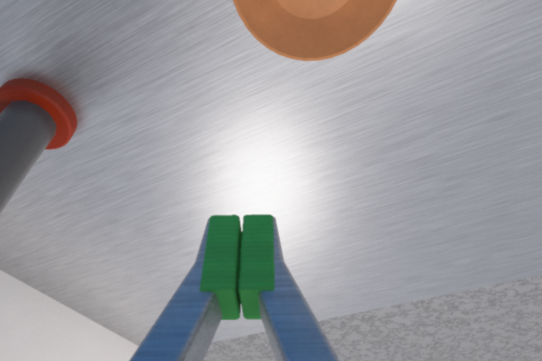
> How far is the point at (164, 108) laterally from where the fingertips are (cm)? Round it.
12 centimeters left
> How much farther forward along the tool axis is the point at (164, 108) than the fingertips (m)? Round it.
approx. 0.31 meters
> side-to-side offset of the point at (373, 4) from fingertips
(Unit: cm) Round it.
11 centimeters right
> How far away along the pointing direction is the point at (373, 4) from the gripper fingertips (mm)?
approx. 295 millimeters
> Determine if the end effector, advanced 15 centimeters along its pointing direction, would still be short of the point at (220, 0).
yes
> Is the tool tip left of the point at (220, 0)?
no
